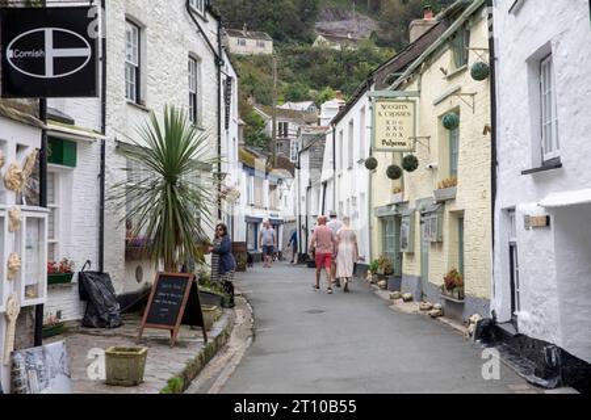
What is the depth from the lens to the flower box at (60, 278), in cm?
1122.7
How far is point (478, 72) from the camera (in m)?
11.258
